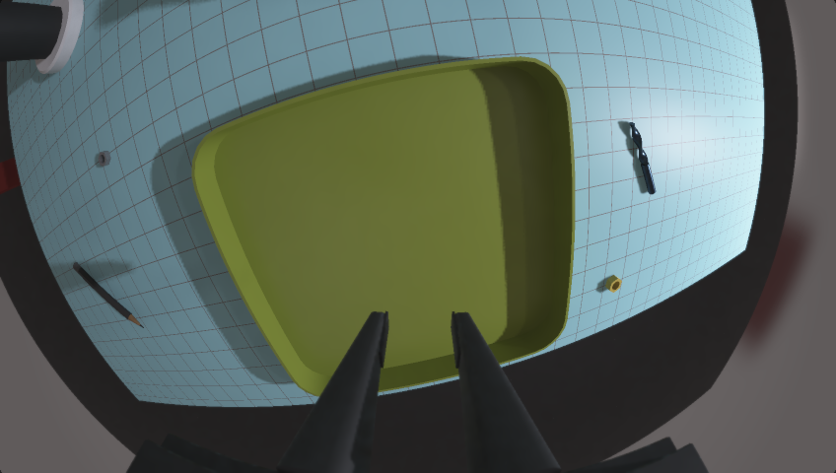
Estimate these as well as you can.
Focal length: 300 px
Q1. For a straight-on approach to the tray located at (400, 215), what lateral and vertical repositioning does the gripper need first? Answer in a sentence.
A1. The horizontal and vertical correction to target the tray is 1.4 centimetres to the left and 0.5 centimetres up.

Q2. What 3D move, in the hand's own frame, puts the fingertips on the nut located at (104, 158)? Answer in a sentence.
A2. The move that takes the tool tip to the nut located at (104, 158), in its own frame, is 28.2 centimetres to the left, 7.9 centimetres up and 7.4 centimetres forward.

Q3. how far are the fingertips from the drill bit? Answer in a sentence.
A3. The distance from the fingertips to the drill bit is 25.4 centimetres.

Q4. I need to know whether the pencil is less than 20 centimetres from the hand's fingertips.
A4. No

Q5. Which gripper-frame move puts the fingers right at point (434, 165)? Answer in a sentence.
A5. The arm brings its fingertips to point (434, 165) by translating the gripper 0.9 centimetres to the right, 4.2 centimetres up and 11.4 centimetres forward.

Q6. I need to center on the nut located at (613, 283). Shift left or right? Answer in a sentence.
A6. Relative to the end effector, the nut located at (613, 283) falls on the right.

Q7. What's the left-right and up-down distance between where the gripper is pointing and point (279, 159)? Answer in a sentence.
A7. To face point (279, 159) head-on, the hand should translate 9.8 centimetres to the left and 5.1 centimetres up.

